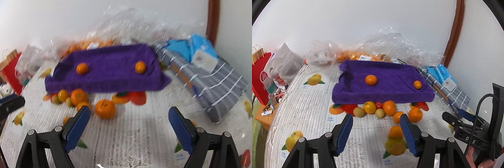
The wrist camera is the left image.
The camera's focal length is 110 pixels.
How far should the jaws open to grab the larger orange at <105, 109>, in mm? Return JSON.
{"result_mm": 43}
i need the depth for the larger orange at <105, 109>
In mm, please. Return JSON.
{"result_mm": 197}
